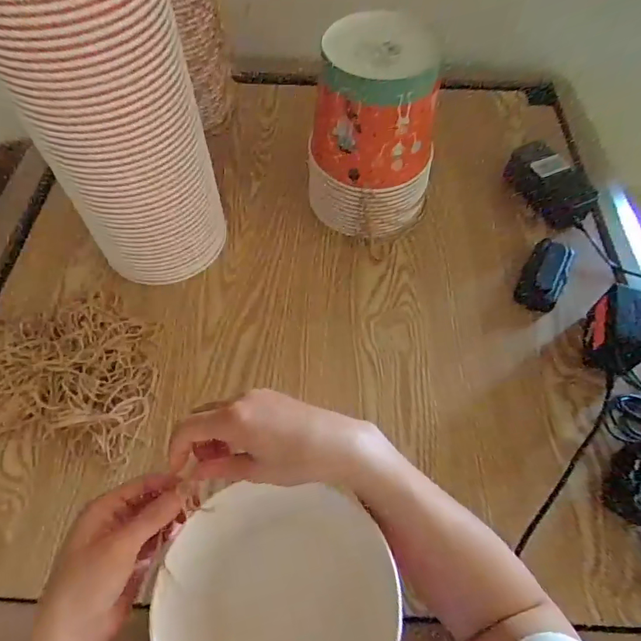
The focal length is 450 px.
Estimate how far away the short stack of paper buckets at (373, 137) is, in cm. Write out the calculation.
Edge pixels: (381, 9), (363, 237)
Real size ~ 28.4 cm
Size in the image = sqrt((381 - 363)**2 + (237 - 9)**2) = 229 px
Depth = focal length * real size / size in the image = 450 * 28.4 / 229 = 55.8 cm
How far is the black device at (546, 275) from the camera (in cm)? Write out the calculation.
Edge pixels: (559, 242), (527, 309)
Real size ~ 9.6 cm
Size in the image = sqrt((559 - 527)**2 + (309 - 242)**2) = 74 px
Depth = focal length * real size / size in the image = 450 * 9.6 / 74 = 58.4 cm
